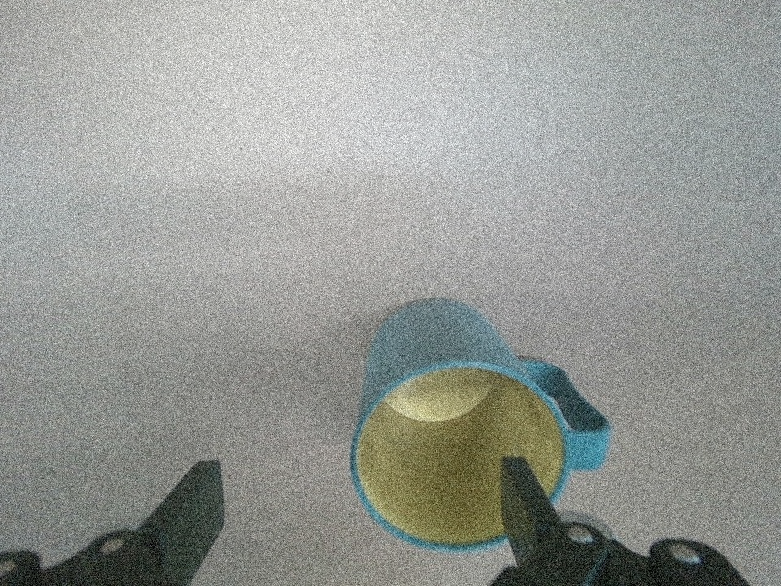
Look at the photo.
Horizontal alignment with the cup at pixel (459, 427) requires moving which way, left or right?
Right
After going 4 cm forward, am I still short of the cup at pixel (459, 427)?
Yes
